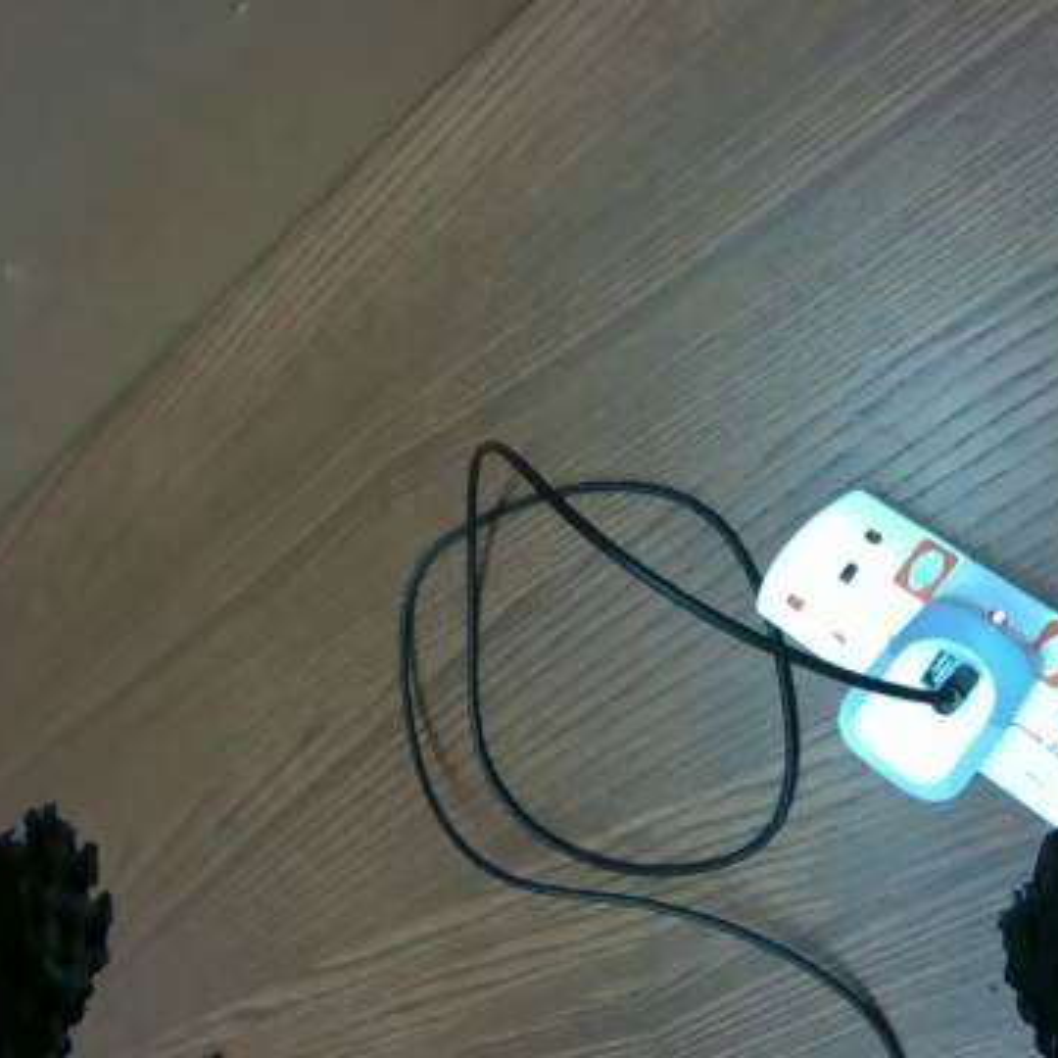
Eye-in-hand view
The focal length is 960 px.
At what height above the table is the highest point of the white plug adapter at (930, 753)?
5.8cm
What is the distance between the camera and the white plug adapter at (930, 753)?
33.5cm
